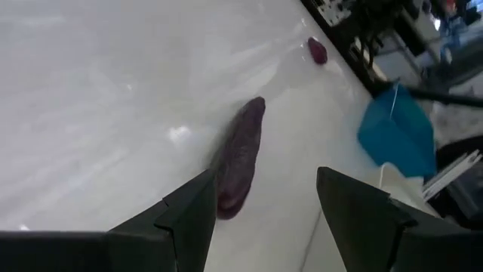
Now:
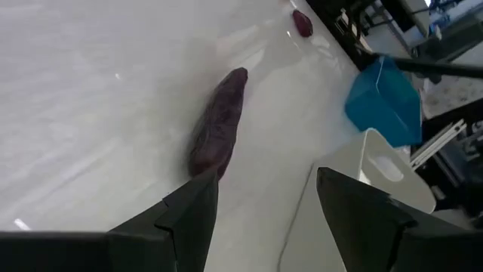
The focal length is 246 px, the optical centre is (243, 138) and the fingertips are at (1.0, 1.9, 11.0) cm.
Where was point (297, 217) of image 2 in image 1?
[310, 253]
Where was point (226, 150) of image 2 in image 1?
[244, 184]
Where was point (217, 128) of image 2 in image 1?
[237, 160]
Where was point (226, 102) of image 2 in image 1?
[245, 133]
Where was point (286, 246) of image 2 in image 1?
out of view
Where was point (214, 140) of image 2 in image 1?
[234, 174]
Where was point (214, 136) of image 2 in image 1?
[233, 170]
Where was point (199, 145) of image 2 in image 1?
[219, 180]
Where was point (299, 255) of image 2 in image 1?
out of view
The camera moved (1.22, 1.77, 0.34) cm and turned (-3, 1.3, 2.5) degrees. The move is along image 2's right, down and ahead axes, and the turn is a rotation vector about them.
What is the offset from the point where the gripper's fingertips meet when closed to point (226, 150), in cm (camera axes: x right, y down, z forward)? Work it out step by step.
Same point in image 1: (244, 184)
Lens distortion: small
Without the rotation = (244, 184) rotated by (3, -1.3, -2.5) degrees = (240, 171)
Parallax in y = 171 - 150 = 21 px
Pixels from centre = 171 - 138 = 33 px
Depth = (focal length × move down - pixels from centre × move ahead) / parallax = (246 × 1.77 - 33 × 0.34) / 21 = (435.42 - 11.22) / 21 = 424.2 / 21 = 20.2 cm
Right of the camera = (x - centre x) × depth / focal length = (226 - 243) × 20.2 / 246 = -1.4 cm
Down from the camera = (y - centre y) × depth / focal length = (150 - 138) × 20.2 / 246 = 1.0 cm
Offset = (right, down, depth) - fingertips = (-1.4, 1.0, 20.2) - (1.0, 1.9, 11.0) = (-2.4, -0.9, 9.2) cm
Between the fingers? no
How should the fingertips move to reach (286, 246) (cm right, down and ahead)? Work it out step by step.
Same point in image 1: out of view, so can't triangulate
Depth by eye ≈ 24.1 cm
Right of the camera = (x - centre x) × depth / focal length = (286 - 243) × 24.1 / 246 = 4.2 cm
Down from the camera = (y - centre y) × depth / focal length = (246 - 138) × 24.1 / 246 = 10.6 cm
Offset = (right, down, depth) - fingertips = (4.2, 10.6, 24.1) - (1.0, 1.9, 11.0) = (3.2, 8.7, 13.1) cm
Between the fingers? no
